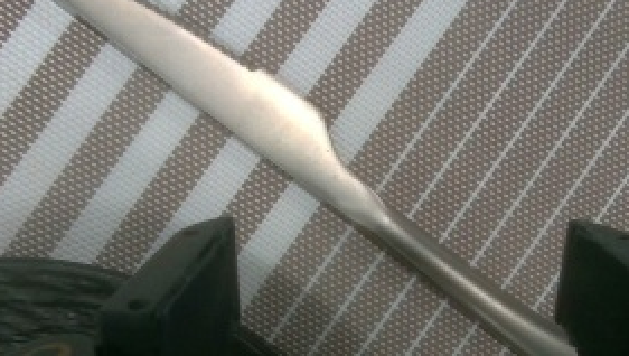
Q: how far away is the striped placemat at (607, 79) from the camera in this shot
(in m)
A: 0.155m
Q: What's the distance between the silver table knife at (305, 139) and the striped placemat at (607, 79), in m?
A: 0.101m
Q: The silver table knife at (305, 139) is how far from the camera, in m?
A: 0.151m
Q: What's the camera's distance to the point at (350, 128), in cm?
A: 15.4cm
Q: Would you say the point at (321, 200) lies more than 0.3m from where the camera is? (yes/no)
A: no
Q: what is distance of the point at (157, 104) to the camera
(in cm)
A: 15.3cm
